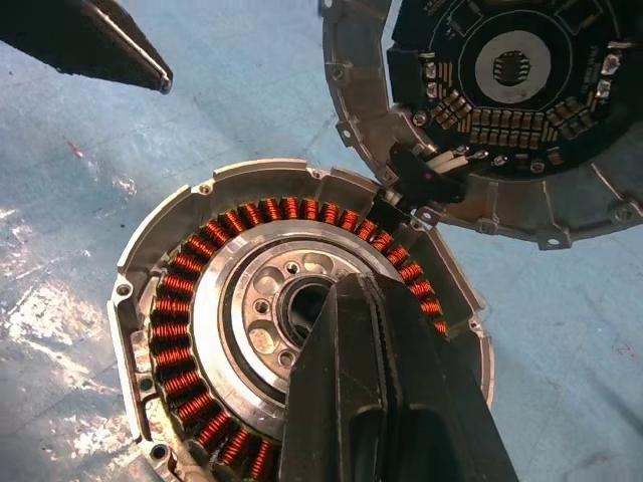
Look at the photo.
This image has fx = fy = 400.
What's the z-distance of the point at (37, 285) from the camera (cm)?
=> 11.2cm
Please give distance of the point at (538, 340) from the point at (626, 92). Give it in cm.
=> 11.2cm
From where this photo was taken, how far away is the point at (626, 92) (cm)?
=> 8.2cm
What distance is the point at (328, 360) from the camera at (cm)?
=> 6.7cm
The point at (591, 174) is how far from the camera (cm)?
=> 9.2cm
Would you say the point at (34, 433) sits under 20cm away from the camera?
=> yes
